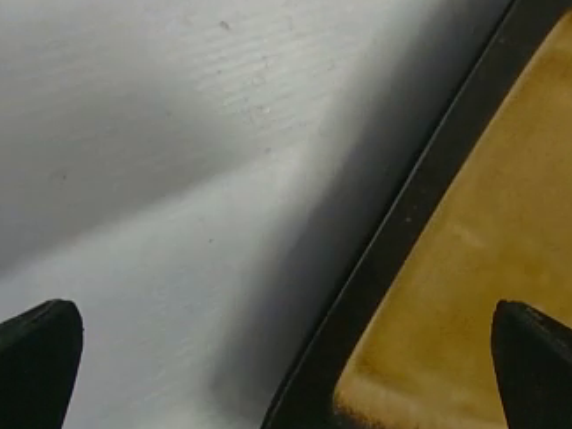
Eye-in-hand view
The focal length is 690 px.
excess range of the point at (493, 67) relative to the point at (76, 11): 36 mm.
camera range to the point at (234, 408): 218 mm.
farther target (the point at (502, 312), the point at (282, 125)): The point at (282, 125).
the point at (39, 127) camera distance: 159 mm.
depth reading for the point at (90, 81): 160 mm.
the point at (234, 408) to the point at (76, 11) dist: 128 mm.
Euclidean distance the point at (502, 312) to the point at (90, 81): 105 mm.
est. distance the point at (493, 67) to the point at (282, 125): 60 mm.
